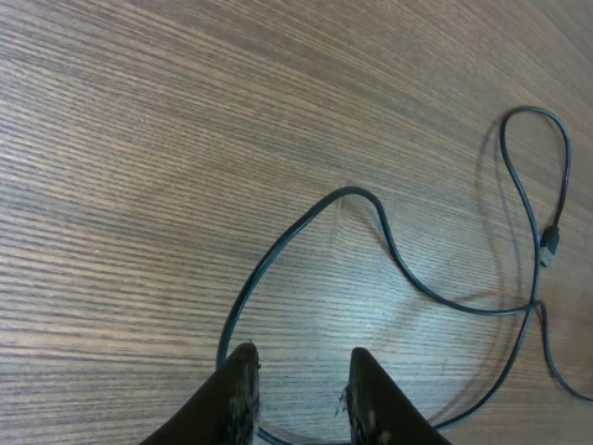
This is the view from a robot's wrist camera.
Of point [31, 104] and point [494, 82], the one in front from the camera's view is point [31, 104].
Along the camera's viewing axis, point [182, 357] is 168 mm out.
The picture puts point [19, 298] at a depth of 140 mm.
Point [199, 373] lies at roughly 171 mm from the camera.
